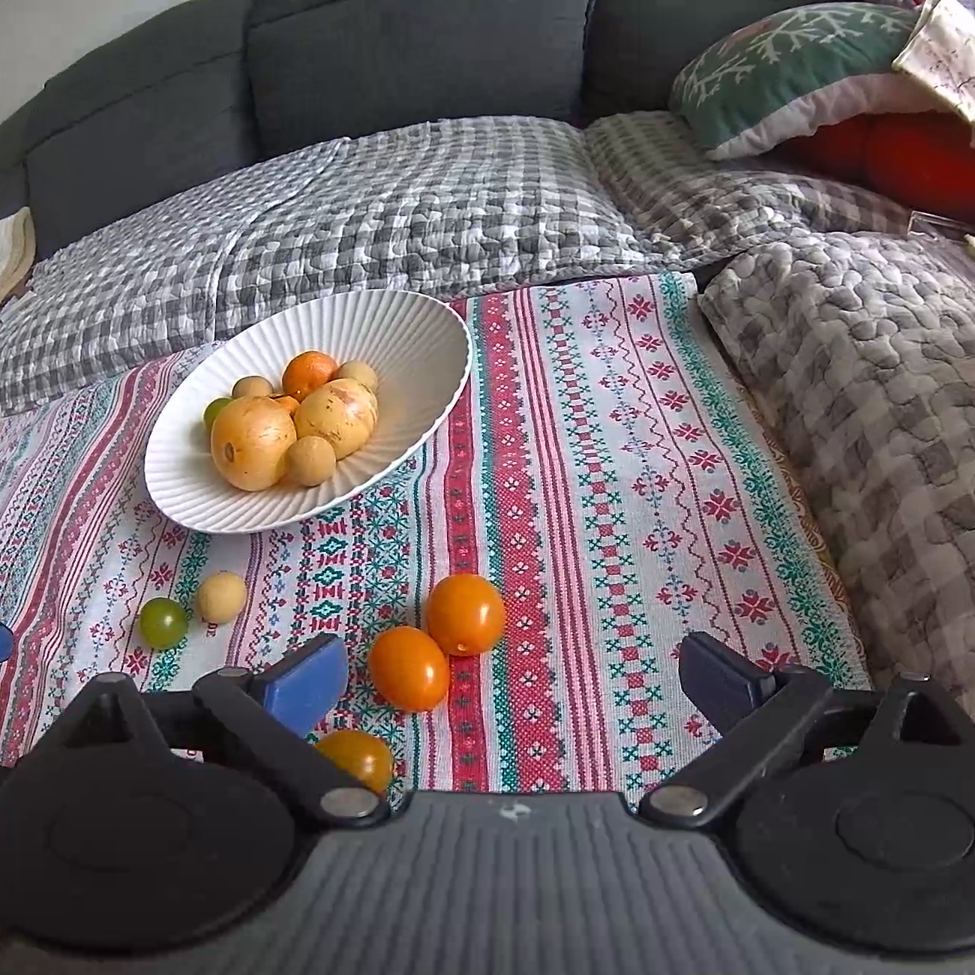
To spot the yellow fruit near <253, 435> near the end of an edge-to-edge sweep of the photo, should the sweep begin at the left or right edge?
Right

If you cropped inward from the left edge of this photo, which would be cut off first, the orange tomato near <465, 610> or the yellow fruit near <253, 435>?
The yellow fruit

